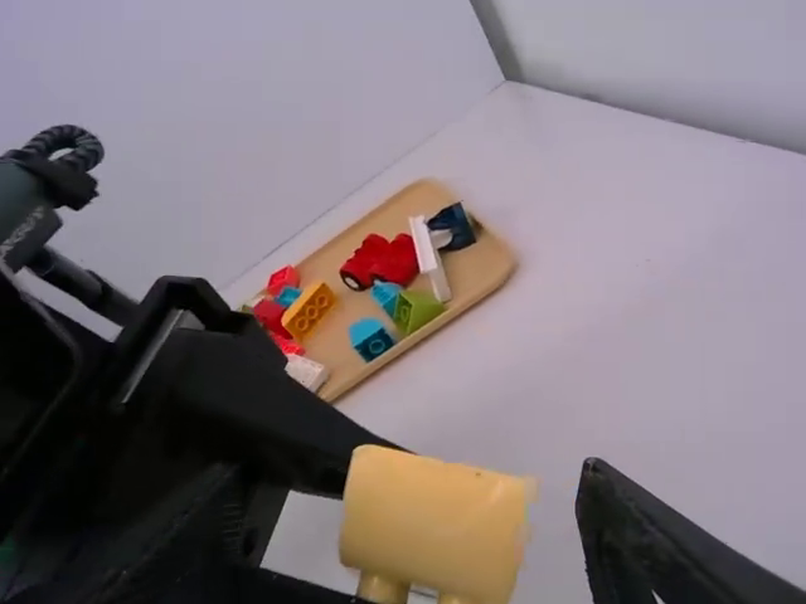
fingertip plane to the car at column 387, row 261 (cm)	39
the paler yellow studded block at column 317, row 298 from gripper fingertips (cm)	44
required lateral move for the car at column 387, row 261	left
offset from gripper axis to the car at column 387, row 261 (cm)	2 left / 10 down
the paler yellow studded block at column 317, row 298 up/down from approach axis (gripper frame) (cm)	15 down
